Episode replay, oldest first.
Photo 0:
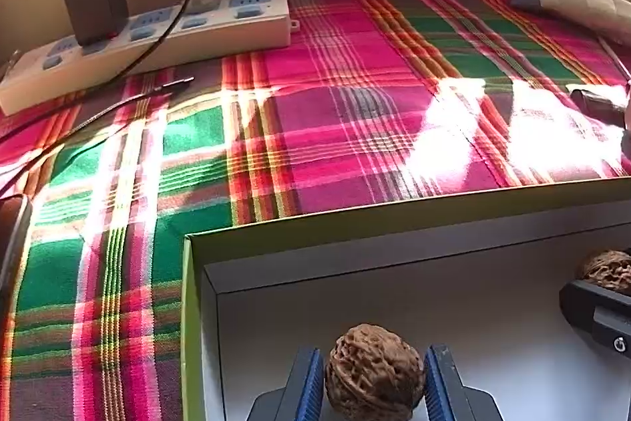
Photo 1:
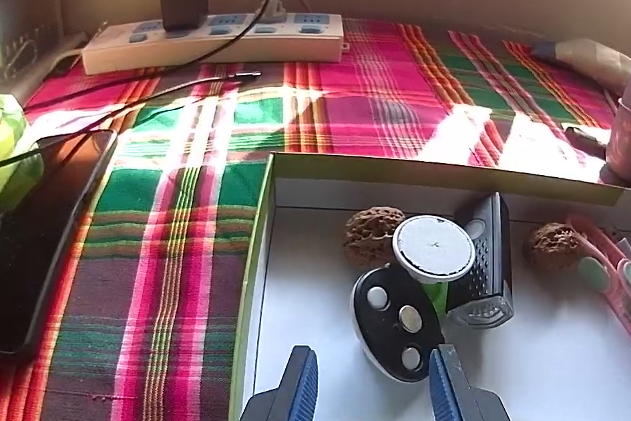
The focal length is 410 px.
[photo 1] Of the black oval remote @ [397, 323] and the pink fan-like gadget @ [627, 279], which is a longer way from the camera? the pink fan-like gadget
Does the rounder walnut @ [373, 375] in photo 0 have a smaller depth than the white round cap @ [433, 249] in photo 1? yes
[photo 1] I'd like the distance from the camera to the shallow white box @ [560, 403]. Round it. ~0.16 meters
